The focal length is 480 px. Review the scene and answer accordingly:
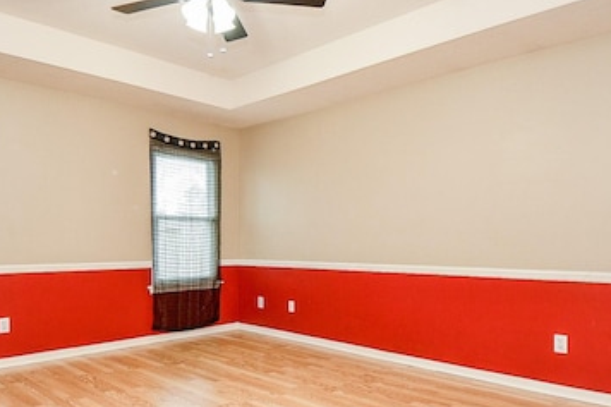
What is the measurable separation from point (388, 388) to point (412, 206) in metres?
1.55

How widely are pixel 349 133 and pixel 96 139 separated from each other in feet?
7.82

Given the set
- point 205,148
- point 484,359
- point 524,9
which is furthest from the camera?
point 205,148

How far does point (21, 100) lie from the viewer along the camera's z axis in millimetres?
3990

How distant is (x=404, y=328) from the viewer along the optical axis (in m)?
4.10

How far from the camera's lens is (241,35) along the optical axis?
10.3ft

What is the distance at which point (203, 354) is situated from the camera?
169 inches

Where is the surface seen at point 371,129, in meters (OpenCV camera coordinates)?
(0.59, -0.66, 4.54)

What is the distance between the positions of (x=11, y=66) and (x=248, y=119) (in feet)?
7.76

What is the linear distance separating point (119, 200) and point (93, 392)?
6.49 ft

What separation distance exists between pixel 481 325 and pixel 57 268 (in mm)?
3548

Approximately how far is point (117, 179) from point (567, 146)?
148 inches

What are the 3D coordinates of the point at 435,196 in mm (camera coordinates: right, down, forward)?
(1052, -43, 4083)

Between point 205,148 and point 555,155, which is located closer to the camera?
point 555,155

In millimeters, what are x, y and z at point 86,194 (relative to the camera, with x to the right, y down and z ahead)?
(-2036, -74, 4344)

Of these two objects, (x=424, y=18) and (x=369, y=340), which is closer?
(x=424, y=18)

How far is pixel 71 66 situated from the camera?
3727mm

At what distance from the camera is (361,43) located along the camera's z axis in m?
3.88

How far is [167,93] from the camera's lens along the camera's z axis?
4.40m

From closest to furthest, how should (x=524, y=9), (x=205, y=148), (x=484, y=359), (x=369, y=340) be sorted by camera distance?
(x=524, y=9)
(x=484, y=359)
(x=369, y=340)
(x=205, y=148)

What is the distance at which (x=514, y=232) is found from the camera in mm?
3645

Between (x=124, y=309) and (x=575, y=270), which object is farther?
(x=124, y=309)

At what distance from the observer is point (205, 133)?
541 cm
